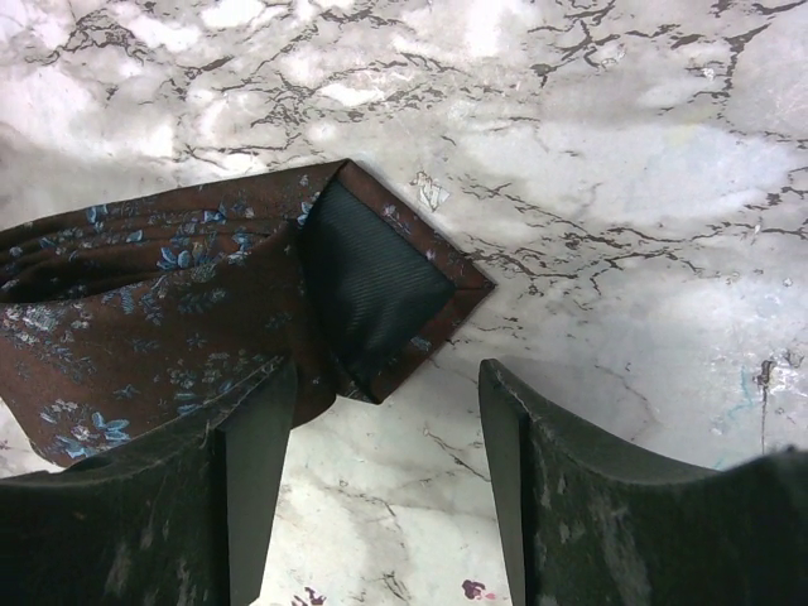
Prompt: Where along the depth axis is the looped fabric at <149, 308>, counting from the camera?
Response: The scene depth at the looped fabric at <149, 308> is 125 mm.

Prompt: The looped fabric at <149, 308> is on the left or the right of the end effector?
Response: To reach the looped fabric at <149, 308>, the hand has to go left.

